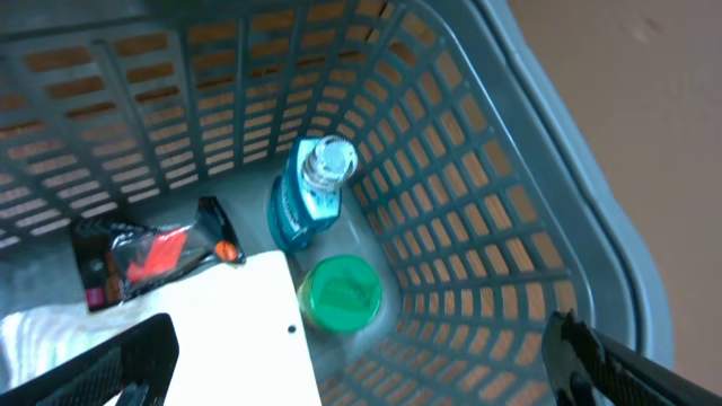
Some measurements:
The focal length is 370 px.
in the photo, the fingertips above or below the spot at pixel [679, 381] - Above.
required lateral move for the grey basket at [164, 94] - Left.
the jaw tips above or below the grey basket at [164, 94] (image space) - Below.
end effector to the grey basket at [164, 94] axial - 16.4 cm.
